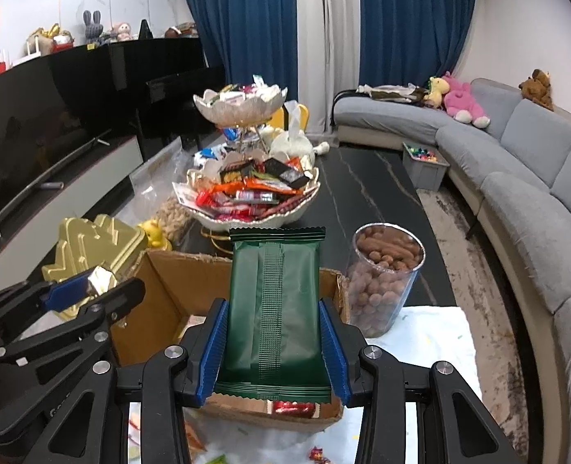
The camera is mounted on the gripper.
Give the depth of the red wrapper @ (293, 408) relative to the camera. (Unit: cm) around 24.4 centimetres
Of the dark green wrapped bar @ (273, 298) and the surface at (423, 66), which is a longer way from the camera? the surface at (423, 66)
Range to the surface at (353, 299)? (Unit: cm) around 32.3 centimetres
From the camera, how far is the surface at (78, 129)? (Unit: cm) around 110.5 centimetres
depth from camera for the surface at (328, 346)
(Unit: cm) around 9.2 centimetres
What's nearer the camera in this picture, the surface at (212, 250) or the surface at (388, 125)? the surface at (212, 250)
